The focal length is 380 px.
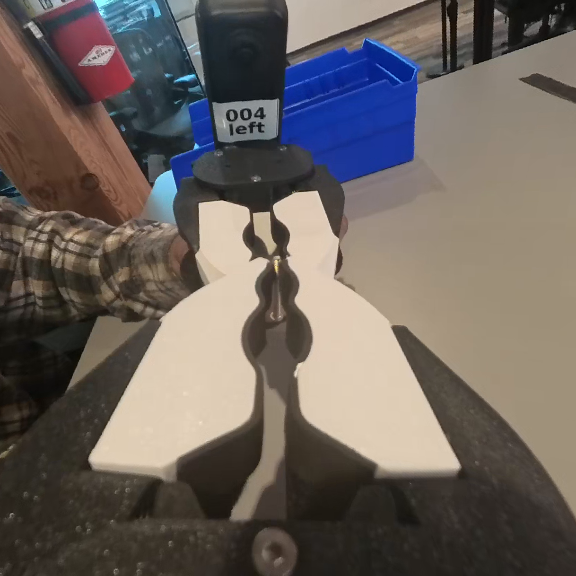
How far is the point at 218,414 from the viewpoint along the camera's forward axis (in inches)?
2.81

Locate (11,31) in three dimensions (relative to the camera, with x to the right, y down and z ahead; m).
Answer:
(-0.430, -0.396, 0.579)

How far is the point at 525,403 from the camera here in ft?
0.743

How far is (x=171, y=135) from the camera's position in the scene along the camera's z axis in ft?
7.243

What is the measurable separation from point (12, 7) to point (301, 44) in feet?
15.247

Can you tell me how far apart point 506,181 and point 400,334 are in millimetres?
366

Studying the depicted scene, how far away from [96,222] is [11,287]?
0.352 feet

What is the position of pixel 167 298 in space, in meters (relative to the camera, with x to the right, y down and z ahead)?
(-0.106, 0.010, 0.330)

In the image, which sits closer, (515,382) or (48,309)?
(515,382)

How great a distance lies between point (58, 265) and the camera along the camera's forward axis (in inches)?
15.60

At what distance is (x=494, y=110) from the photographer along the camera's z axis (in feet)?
1.635

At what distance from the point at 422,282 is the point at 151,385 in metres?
0.282

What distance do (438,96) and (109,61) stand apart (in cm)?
54.8

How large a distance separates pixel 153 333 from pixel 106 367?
0.044ft

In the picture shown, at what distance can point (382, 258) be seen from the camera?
1.164 ft

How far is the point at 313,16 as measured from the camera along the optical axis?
14.221ft

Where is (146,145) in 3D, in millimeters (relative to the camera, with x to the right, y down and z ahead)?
(-880, -876, 2330)

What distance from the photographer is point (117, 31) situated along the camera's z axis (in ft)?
9.235

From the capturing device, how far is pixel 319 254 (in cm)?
17.3
